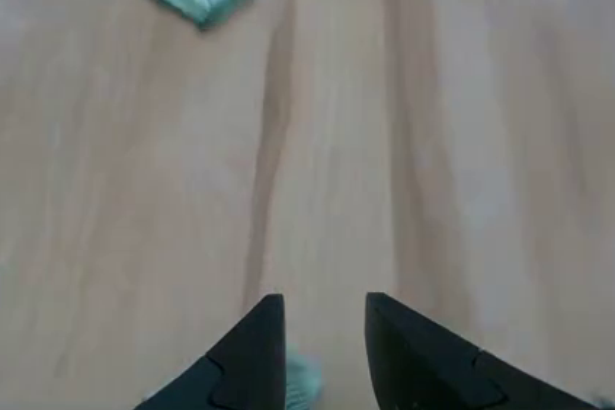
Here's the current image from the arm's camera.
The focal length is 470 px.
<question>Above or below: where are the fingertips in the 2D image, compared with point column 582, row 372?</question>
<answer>Above.</answer>
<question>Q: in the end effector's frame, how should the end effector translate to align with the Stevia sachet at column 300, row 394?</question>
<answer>0.4 cm left and 3.3 cm down.</answer>
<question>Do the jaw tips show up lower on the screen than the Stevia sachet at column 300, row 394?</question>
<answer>No.</answer>
